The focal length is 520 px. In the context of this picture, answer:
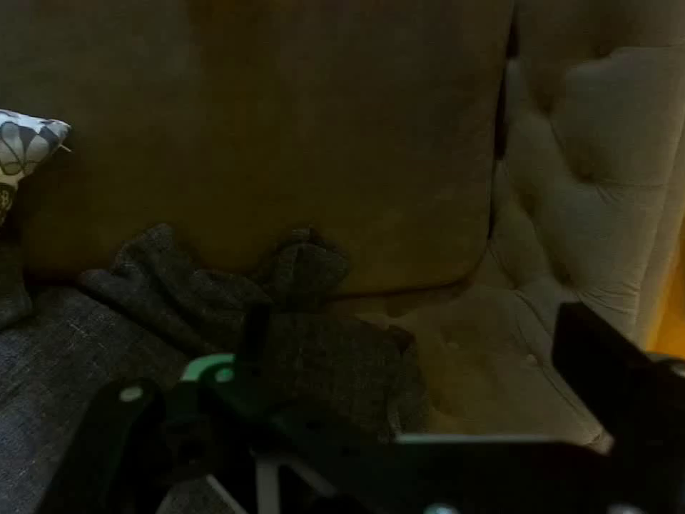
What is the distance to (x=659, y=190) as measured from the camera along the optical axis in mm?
708

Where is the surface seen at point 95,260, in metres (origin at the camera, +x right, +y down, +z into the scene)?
(-0.370, 0.006, 0.769)

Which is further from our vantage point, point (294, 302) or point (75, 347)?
point (294, 302)

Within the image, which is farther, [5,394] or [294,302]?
[294,302]

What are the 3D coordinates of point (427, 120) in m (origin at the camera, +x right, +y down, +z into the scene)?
(0.133, -0.214, 0.828)

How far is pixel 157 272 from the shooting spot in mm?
764

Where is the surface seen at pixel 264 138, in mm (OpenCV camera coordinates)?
(-116, -175, 767)

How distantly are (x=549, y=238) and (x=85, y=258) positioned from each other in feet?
2.360

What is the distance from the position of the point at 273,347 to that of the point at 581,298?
48.0 cm

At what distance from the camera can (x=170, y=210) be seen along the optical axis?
0.769 meters

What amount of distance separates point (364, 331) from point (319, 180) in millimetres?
258

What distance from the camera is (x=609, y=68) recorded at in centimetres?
67.8

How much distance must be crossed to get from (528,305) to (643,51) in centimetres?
42.9

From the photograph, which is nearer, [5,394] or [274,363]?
[5,394]

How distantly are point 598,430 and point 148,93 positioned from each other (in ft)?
2.649

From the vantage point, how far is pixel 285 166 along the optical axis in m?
0.792

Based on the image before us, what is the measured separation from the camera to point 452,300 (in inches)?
38.63

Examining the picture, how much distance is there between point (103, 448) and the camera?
8.9 cm

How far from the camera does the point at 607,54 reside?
680 mm

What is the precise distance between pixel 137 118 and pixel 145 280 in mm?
233

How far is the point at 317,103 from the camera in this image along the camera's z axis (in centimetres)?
77.0
